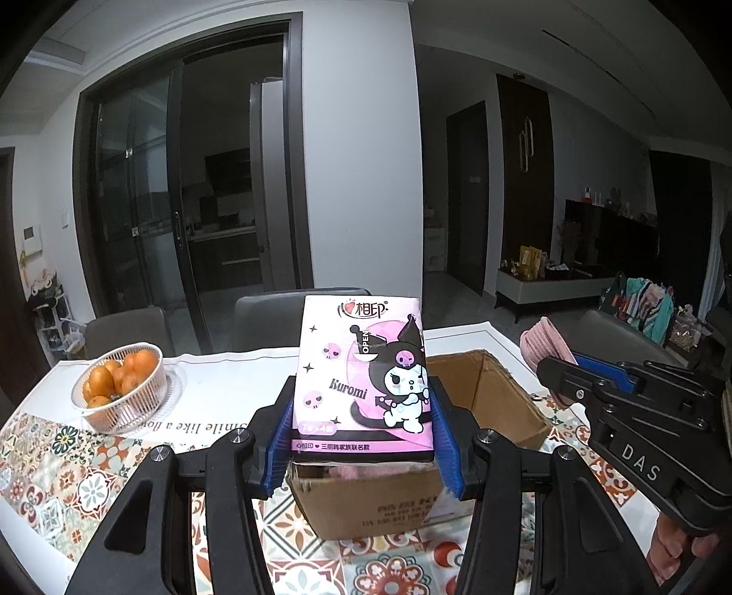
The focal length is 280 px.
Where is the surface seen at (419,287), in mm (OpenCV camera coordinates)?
(314, -130, 1523)

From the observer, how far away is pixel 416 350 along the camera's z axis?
105mm

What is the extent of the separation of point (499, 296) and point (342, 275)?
171.6 centimetres

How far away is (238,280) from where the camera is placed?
316.6 centimetres

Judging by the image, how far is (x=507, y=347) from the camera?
23.14 inches

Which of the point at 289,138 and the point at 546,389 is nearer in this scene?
the point at 546,389

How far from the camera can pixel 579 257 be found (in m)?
2.277

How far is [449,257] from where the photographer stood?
138.52 inches

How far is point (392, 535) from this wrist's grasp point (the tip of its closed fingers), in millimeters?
246

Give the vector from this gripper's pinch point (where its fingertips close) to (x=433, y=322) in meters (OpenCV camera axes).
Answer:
(0.592, 0.059, 2.185)

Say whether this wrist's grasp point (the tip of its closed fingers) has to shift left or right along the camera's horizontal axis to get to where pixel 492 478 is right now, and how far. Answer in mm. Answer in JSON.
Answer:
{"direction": "right", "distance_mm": 33}

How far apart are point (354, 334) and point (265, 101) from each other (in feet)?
5.463

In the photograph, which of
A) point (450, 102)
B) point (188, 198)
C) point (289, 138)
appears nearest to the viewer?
point (289, 138)

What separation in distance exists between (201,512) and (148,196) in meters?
1.644

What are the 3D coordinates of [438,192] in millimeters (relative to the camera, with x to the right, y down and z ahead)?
(1001, -1564, 3384)

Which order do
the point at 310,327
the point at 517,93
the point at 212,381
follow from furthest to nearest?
1. the point at 517,93
2. the point at 212,381
3. the point at 310,327

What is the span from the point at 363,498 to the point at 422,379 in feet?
0.504

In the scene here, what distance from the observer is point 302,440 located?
0.283 ft

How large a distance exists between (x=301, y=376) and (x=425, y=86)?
3.564m

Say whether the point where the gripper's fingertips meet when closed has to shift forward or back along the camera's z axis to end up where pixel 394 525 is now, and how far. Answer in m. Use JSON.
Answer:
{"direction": "forward", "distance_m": 0.095}

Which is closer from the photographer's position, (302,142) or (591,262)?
(302,142)

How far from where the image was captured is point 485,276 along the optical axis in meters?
2.689

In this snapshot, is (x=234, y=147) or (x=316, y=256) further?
(x=234, y=147)

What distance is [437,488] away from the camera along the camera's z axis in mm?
196

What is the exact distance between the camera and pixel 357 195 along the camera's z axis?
50.39 inches

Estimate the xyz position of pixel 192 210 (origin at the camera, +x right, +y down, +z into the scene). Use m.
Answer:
(-2.186, -1.300, 2.984)

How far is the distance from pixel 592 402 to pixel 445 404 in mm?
74
